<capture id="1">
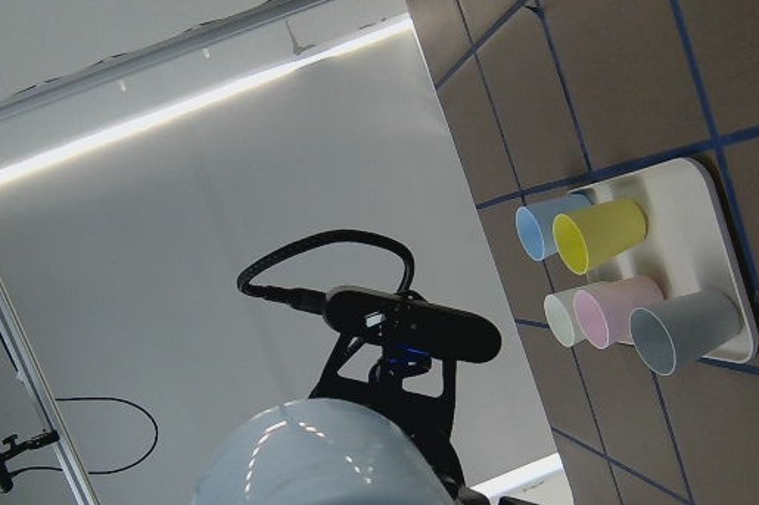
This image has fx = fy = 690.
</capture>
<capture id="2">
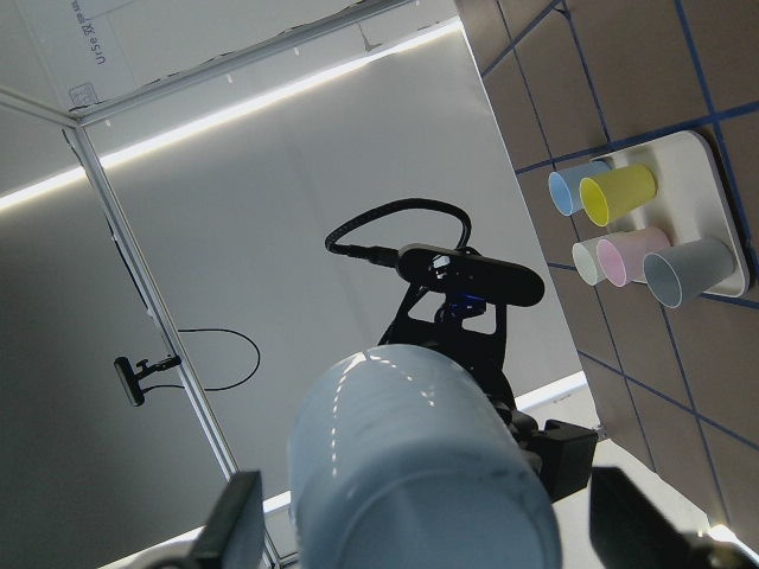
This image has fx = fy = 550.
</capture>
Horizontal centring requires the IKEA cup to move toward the left.
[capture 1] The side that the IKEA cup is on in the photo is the right.
